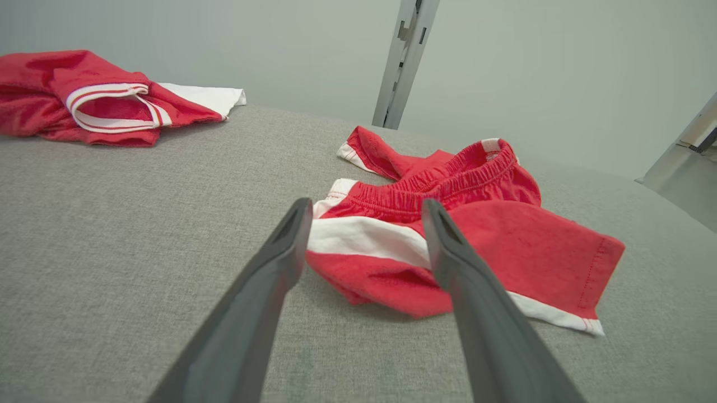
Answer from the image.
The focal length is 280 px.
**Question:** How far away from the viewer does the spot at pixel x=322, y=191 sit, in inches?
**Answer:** 10.2 in

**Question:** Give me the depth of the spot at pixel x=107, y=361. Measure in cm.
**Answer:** 13.1 cm

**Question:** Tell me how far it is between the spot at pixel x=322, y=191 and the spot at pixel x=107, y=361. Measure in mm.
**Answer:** 183 mm

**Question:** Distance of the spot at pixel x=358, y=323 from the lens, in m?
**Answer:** 0.173 m

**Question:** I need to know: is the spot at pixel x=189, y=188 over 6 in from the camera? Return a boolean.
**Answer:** true

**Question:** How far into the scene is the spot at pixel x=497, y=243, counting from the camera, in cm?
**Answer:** 20.2 cm

